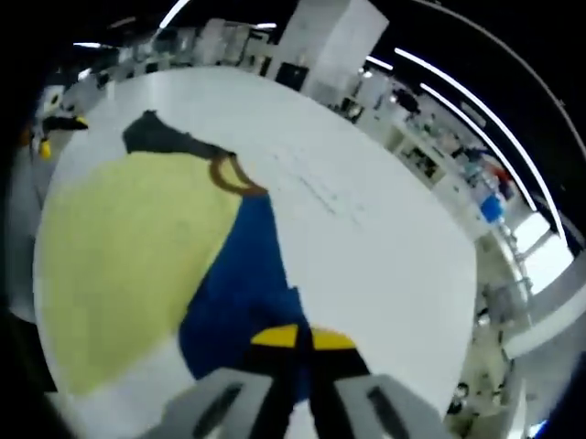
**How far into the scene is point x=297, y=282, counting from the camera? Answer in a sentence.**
From the viewpoint of this photo, point x=297, y=282 is 9.5 in away.

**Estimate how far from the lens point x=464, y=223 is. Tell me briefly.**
The range from the camera to point x=464, y=223 is 58.7 in.

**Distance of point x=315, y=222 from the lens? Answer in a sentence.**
From the look of it, point x=315, y=222 is 12.4 in from the camera.

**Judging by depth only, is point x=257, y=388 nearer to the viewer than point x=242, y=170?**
yep

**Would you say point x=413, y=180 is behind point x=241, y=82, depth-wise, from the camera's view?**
nope

